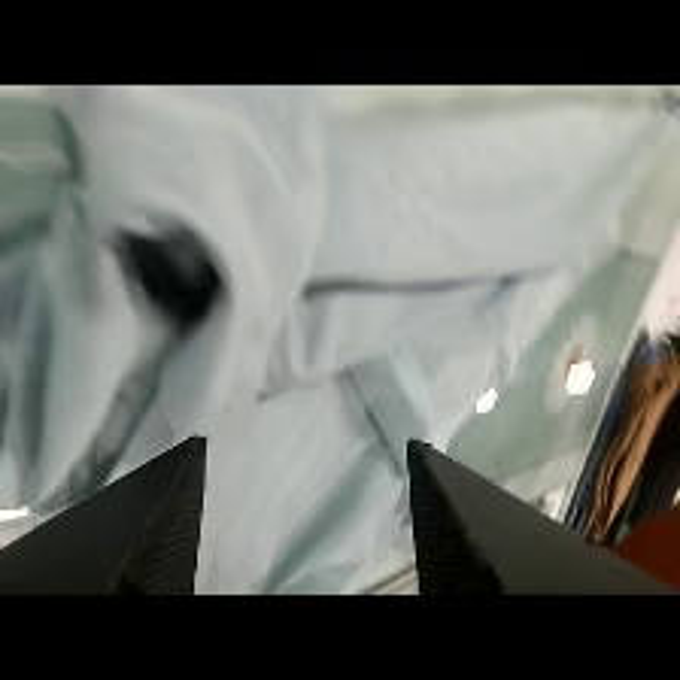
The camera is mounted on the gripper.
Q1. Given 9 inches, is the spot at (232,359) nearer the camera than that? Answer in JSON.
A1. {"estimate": false}

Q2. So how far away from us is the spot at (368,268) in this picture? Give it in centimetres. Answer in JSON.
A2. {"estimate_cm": 41.2}

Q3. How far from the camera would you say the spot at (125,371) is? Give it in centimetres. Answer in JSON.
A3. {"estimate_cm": 30.7}

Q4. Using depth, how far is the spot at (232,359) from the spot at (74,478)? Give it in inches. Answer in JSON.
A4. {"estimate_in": 3.6}

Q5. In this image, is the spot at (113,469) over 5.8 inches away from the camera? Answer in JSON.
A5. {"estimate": true}

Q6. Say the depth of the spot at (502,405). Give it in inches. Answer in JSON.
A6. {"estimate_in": 24.6}

